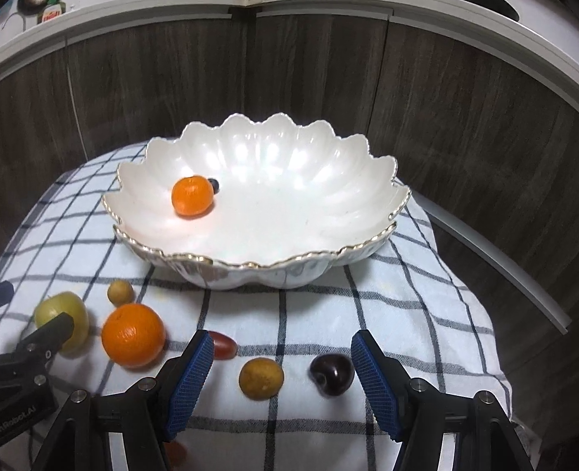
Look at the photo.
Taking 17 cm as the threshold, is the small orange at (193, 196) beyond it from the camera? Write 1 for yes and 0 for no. 1
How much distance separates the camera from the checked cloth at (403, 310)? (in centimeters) 18.8 cm
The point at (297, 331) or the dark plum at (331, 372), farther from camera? The point at (297, 331)
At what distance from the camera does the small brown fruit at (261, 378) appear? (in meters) 0.126 m
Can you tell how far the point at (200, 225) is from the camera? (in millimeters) 243 mm
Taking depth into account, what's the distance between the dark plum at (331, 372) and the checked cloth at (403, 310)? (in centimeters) 9.0 cm
